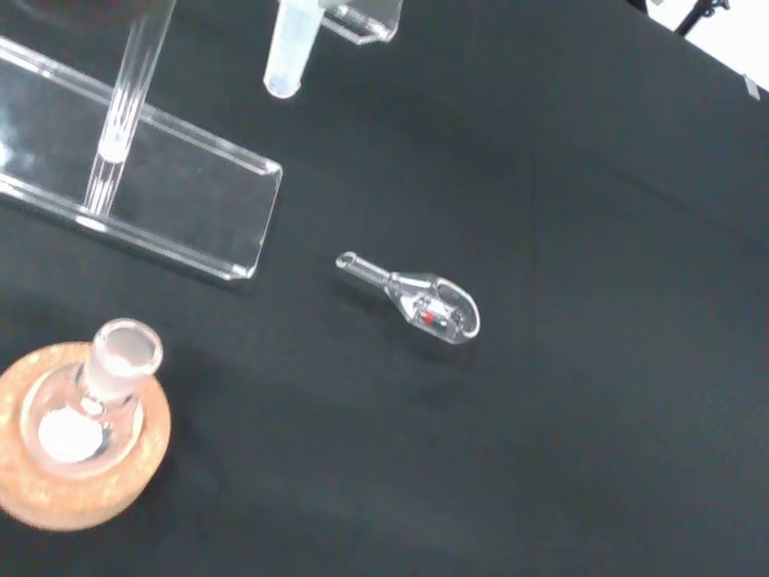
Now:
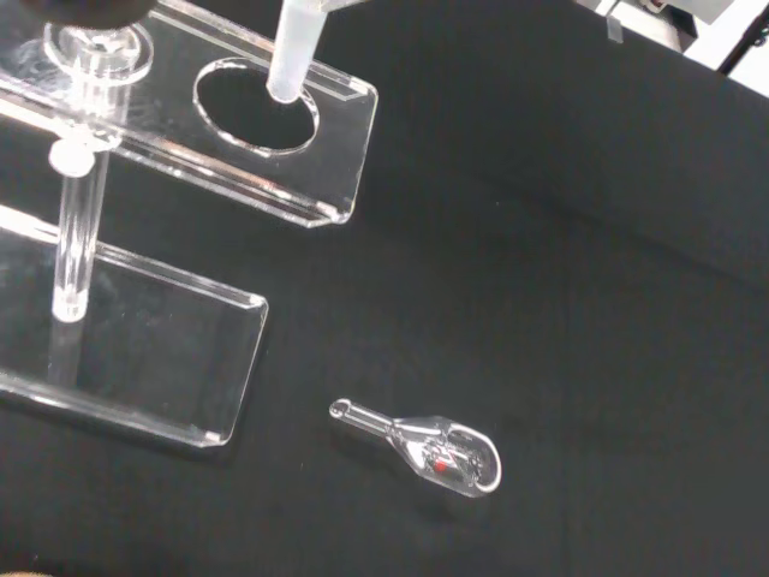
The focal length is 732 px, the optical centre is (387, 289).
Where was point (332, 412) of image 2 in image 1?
[338, 263]
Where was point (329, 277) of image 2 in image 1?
[333, 156]
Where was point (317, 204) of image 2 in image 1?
[369, 21]
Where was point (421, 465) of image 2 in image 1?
[411, 315]
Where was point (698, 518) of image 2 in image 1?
[642, 385]
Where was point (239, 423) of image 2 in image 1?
[260, 263]
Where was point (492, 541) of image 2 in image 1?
[470, 381]
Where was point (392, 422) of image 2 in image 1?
[390, 275]
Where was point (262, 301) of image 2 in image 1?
[277, 168]
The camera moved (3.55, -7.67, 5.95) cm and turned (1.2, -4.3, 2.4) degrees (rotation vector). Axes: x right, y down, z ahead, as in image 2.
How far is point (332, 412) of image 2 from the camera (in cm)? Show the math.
Same point in image 1: (338, 263)
Lens distortion: small
Without the rotation = (338, 263) rotated by (-1.2, 4.3, -2.4) degrees = (392, 279)
Shift in y = 279 - 412 = -133 px
Pixels from centre = 279 - 289 = -10 px
Depth = (focal length · move down - pixels from centre · move ahead) / shift = (732 · (-7.67) - (-10) · 5.95) / (-133) = (-5614.44 - (-59.5)) / (-133) = -5554.94 / (-133) = 41.8 cm
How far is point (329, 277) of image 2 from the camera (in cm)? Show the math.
Same point in image 1: (333, 156)
Lens distortion: small
Without the rotation = (333, 156) rotated by (-1.2, 4.3, -2.4) degrees = (383, 173)
Shift in y = 173 - 277 = -104 px
Pixels from centre = 173 - 289 = -116 px
Depth = (focal length · move down - pixels from centre · move ahead) / shift = (732 · (-7.67) - (-116) · 5.95) / (-104) = (-5614.44 - (-690.2)) / (-104) = -4924.24 / (-104) = 47.3 cm
